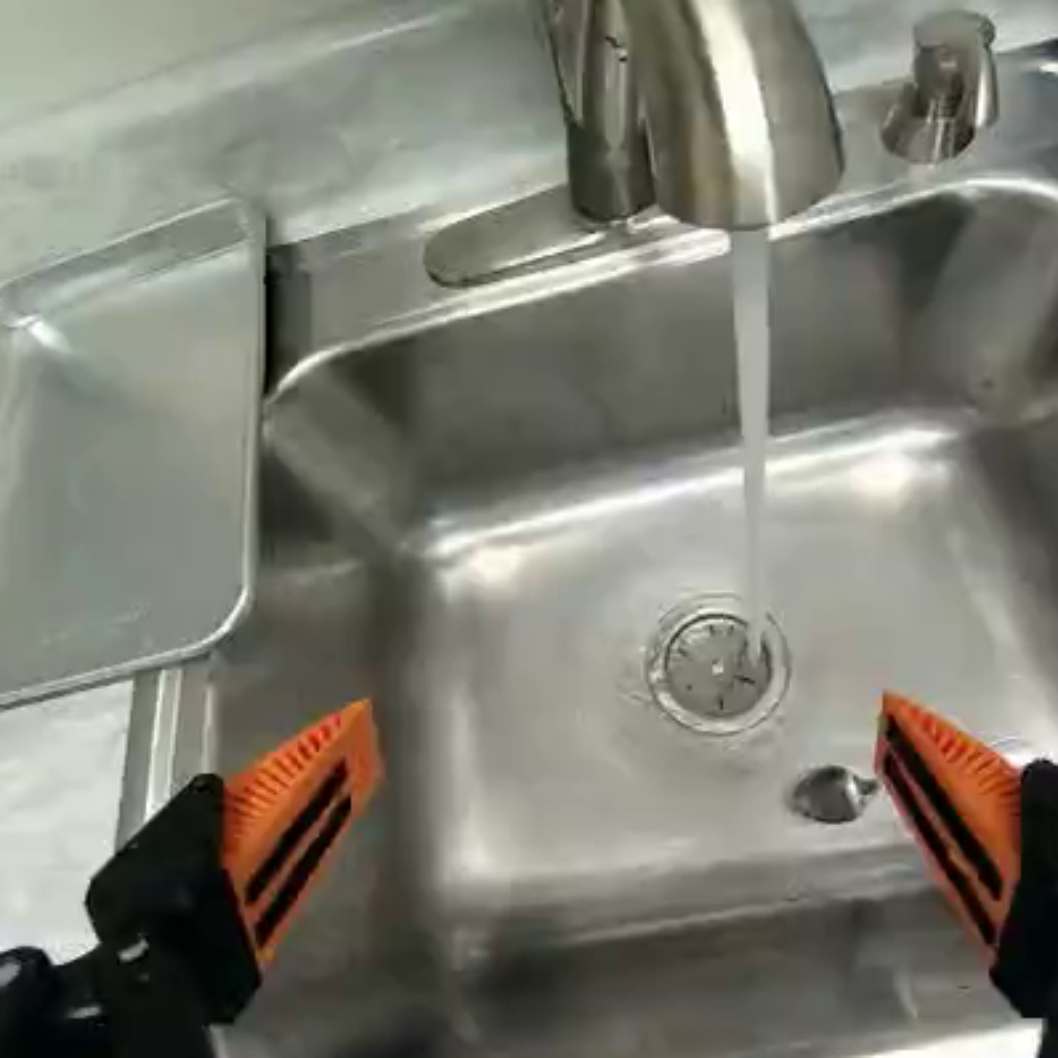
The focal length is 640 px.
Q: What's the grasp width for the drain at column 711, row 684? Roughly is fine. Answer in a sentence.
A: Edge to edge, the drain at column 711, row 684 spans 4 inches.
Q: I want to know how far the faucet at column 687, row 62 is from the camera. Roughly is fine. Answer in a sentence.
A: The camera sees the faucet at column 687, row 62 at a depth of 6 inches.
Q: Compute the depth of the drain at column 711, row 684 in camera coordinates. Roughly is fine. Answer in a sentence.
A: The image puts the drain at column 711, row 684 at a depth of 20 inches.
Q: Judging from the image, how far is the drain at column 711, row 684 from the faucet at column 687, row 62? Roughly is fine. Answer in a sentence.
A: As the crow flies, the drain at column 711, row 684 to the faucet at column 687, row 62 is 16 inches.
